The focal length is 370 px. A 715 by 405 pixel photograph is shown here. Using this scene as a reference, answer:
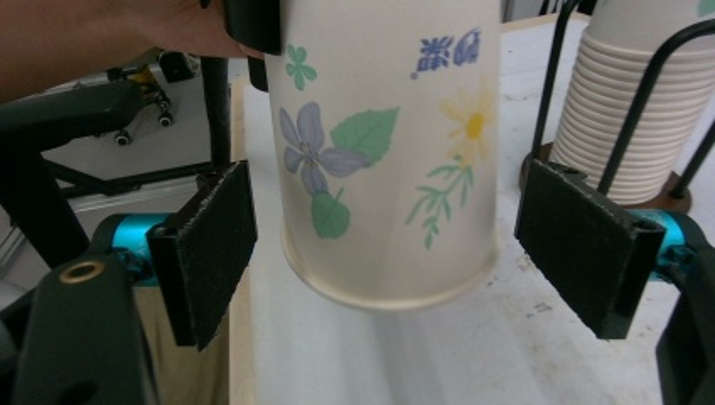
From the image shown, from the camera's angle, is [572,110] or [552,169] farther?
[572,110]

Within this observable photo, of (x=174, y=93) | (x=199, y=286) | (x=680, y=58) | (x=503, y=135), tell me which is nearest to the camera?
(x=199, y=286)

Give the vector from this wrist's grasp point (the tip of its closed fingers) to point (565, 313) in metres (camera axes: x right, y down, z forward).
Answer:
(0.107, 0.052, 0.089)

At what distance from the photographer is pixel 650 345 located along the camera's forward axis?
0.18 meters

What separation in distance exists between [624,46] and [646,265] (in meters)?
0.17

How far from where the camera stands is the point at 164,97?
209.8 centimetres

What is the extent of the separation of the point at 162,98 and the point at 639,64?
2.32m

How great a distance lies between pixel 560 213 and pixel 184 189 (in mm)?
1675

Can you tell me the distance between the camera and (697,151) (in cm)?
22.4

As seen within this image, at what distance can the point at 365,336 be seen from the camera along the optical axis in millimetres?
205

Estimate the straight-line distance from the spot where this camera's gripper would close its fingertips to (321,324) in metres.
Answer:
0.12

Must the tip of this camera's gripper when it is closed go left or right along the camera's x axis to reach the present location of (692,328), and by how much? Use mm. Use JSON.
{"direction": "right", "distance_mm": 50}

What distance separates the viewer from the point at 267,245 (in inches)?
10.46

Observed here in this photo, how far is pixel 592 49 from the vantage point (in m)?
0.21

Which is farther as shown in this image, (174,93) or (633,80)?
(174,93)

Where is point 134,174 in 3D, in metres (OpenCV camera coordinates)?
(-1.015, -0.132, 1.664)

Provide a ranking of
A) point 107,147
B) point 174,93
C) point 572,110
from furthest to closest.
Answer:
point 174,93 > point 107,147 > point 572,110

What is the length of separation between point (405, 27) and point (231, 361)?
0.19m

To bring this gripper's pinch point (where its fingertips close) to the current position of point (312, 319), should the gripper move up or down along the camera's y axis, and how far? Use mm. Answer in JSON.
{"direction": "down", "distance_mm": 61}

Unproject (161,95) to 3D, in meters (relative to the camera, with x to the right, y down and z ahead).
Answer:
(-1.119, -0.620, 2.089)

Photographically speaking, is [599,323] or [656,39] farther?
[656,39]

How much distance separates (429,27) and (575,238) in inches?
2.35

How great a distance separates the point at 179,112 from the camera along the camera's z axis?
6.871 feet

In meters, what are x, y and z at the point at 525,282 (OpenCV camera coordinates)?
(0.101, 0.047, 0.219)

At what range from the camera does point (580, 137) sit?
234 millimetres

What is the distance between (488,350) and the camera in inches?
7.52

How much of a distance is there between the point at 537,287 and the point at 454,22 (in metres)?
0.18
